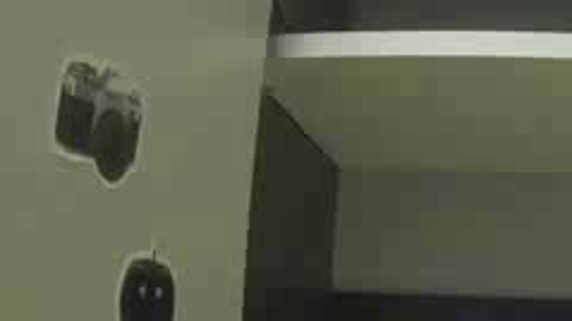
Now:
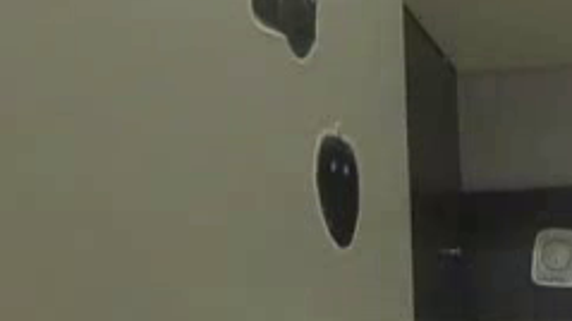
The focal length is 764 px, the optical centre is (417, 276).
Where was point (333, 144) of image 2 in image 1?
[145, 267]
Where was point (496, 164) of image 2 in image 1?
[368, 265]
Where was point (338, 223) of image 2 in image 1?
out of view
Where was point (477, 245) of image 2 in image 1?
out of view
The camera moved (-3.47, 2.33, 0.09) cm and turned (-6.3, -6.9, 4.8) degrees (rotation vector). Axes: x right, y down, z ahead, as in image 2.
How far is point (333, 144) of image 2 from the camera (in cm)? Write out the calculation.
Match in image 1: (145, 267)
Lens distortion: too large to triangulate
Depth ≈ 26.2 cm
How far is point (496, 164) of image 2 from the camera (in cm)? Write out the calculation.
Match in image 1: (368, 265)
Lens distortion: too large to triangulate
Depth ≈ 57.2 cm
